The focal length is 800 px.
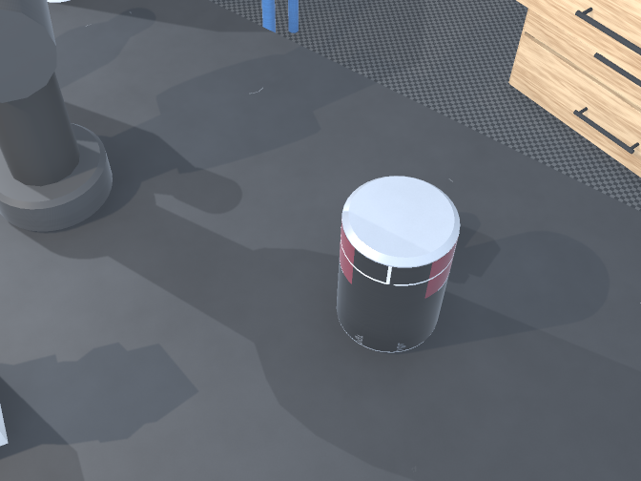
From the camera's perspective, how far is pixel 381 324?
1.752 feet

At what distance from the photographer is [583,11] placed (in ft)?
5.185

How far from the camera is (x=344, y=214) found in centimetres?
50.3

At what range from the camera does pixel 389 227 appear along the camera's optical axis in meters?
0.494

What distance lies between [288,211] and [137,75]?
0.219 metres

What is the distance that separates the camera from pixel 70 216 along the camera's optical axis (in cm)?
61.7

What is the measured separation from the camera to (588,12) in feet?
5.201

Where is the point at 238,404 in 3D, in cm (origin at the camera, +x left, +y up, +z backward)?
(5.5, -11.1, -53.8)

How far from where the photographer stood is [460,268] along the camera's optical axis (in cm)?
61.2

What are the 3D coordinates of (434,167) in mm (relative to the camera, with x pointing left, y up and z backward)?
(-96, 62, -676)

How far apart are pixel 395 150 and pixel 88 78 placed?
0.296m

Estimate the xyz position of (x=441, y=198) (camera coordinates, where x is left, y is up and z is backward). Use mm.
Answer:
(-77, 27, -509)

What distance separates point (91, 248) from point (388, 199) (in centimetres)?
25.0

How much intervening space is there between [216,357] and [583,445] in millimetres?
253

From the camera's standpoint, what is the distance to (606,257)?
0.621 metres

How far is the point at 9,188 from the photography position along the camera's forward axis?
0.608m
